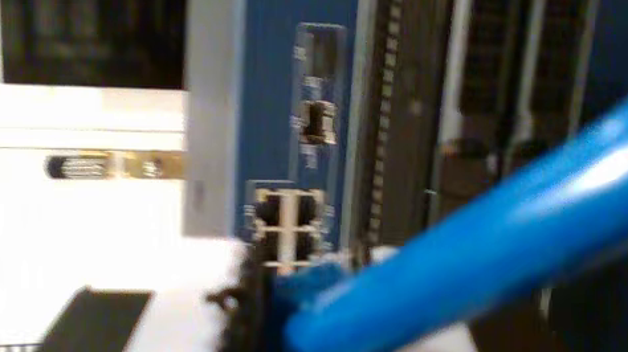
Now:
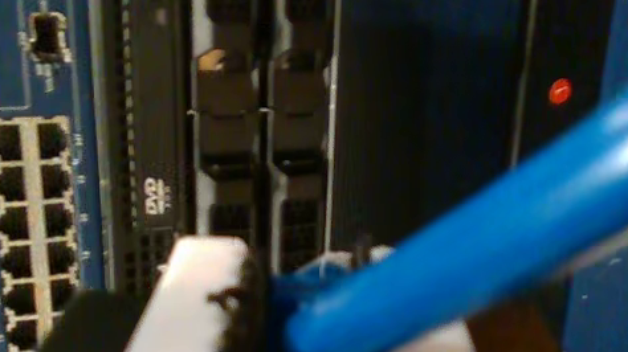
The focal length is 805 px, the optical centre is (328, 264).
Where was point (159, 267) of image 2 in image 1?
hidden
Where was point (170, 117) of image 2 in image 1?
[410, 194]
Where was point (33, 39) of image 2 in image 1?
[305, 123]
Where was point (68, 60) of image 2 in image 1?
[330, 142]
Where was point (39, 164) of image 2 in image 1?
[293, 230]
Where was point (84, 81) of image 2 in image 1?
[342, 160]
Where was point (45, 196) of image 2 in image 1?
[295, 259]
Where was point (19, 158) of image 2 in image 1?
[277, 224]
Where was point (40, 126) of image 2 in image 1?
[298, 197]
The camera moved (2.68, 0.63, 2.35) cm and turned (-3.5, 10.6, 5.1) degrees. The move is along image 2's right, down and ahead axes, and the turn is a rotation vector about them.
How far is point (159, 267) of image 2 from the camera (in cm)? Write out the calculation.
In image 1: hidden, so can't triangulate
Depth by eye ≈ 30.0 cm
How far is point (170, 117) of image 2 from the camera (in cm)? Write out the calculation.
In image 1: (410, 194)
Lens distortion: small
Corrected for the turn = (410, 194) rotated by (3.5, -10.6, -5.1) degrees = (252, 144)
Disparity in x = 252 - 170 = 82 px
Pixels from centre = 252 - 328 = -76 px
Depth = (focal length * move right - pixels from centre * move ahead) / disparity = (805 * 2.68 - (-76) * 2.35) / 82 = (2157.4 - (-178.6)) / 82 = 2336 / 82 = 28.5 cm
